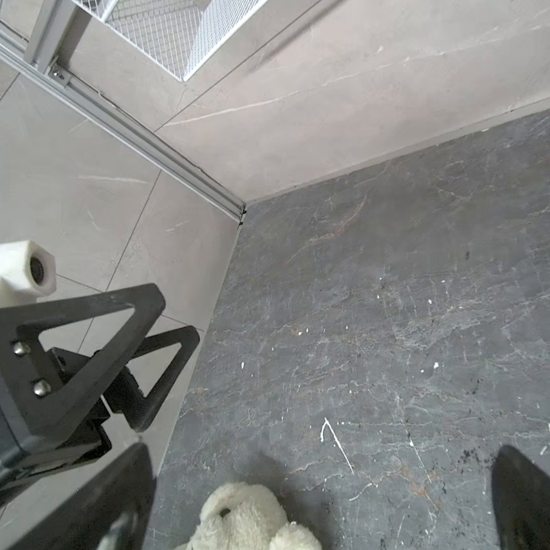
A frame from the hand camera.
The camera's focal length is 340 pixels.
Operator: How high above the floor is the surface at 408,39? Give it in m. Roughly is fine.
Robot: 0.13 m
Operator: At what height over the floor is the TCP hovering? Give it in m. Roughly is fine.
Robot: 0.28 m
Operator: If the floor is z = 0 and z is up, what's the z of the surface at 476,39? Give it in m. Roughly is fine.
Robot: 0.09 m
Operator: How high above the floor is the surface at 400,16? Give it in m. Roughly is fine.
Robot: 0.16 m
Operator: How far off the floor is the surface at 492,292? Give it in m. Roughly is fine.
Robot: 0.00 m
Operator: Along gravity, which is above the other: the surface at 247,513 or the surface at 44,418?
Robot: the surface at 44,418
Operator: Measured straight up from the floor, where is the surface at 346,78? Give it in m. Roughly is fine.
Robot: 0.13 m
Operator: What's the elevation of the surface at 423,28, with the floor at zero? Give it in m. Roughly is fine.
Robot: 0.13 m
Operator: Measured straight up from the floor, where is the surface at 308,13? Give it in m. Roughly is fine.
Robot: 0.22 m
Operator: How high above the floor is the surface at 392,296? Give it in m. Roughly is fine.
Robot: 0.00 m
